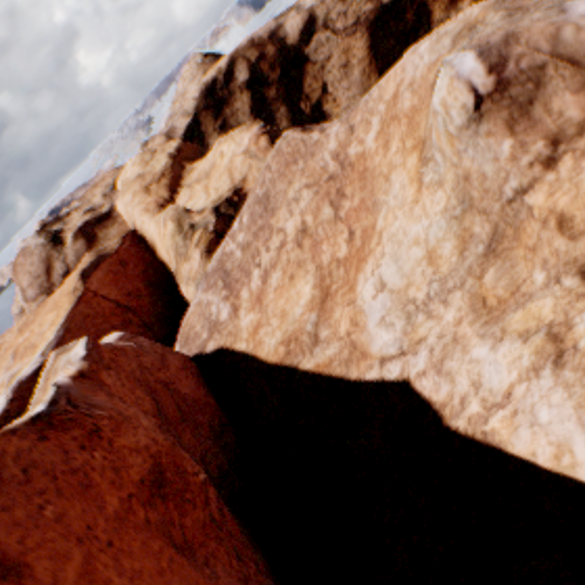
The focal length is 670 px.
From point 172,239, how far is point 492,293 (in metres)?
22.3

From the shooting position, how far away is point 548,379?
494 inches

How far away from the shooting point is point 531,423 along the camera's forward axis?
12.3 m

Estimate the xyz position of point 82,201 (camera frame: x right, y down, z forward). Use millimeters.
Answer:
(-20045, -8008, 71977)

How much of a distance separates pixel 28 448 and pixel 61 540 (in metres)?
1.85

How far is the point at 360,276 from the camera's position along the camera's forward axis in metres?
20.6

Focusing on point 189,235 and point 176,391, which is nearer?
point 176,391

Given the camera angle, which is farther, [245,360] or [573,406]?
[245,360]

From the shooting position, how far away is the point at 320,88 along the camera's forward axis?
160ft

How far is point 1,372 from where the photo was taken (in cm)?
3649

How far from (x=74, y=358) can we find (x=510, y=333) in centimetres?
1035

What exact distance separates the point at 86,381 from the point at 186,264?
19.4 metres

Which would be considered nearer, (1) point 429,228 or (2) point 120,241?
(1) point 429,228

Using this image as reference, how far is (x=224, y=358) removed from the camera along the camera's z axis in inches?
951

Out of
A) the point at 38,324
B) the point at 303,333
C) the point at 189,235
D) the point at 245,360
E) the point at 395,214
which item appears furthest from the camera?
the point at 38,324

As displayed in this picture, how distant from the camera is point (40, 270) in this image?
2142 inches

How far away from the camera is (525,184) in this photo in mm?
16013

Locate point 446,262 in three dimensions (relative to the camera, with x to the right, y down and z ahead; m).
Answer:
(4.06, -0.71, 17.64)

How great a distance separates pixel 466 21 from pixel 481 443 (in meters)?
12.7

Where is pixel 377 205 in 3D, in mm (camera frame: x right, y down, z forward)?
(2642, -2450, 20951)

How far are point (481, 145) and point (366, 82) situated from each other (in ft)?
106

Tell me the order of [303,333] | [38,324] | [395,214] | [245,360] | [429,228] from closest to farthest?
[429,228] < [395,214] < [303,333] < [245,360] < [38,324]

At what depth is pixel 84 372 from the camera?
15.7 meters
